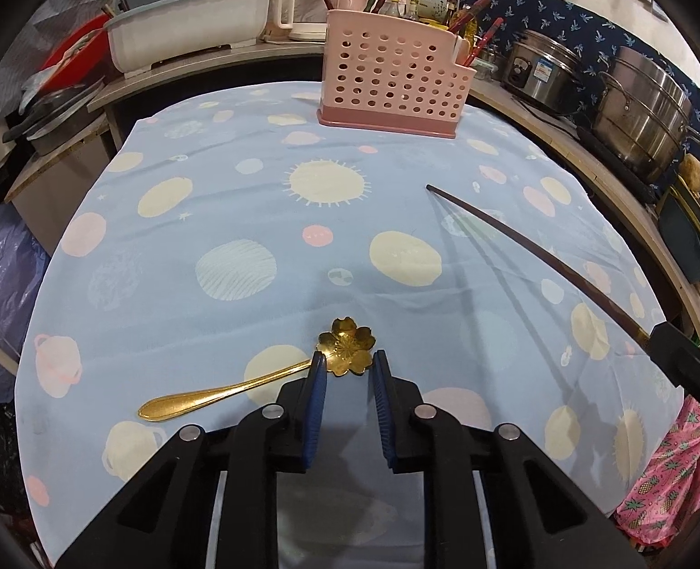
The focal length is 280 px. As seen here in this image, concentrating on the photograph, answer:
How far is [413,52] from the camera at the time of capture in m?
0.221

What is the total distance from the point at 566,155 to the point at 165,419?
661 mm

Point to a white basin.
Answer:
(184,33)

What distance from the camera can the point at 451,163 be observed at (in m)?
0.268

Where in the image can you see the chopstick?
[545,257]

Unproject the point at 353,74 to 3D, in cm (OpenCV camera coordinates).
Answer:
(0.4, -23.0, 24.3)

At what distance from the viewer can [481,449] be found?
0.066 metres

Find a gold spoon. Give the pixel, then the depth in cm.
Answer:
[267, 379], 12.0 cm

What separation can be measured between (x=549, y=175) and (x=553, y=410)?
1.171 ft

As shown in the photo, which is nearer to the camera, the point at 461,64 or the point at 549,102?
the point at 461,64

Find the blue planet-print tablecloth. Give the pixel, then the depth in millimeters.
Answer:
(239, 210), 183 millimeters

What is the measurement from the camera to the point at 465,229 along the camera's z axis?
0.660 feet

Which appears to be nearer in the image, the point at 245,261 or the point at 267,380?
the point at 267,380

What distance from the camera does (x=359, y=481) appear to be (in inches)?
3.83

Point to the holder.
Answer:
(393, 78)

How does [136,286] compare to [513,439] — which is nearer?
[513,439]

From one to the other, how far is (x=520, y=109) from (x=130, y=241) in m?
0.771

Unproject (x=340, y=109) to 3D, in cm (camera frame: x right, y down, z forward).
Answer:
(-1.1, -20.3, 27.8)

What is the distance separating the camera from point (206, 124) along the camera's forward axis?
0.897 ft

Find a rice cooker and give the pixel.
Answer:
(542, 69)

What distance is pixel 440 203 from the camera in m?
0.216

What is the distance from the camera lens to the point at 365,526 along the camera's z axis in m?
0.085

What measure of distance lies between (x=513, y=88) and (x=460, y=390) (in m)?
0.950
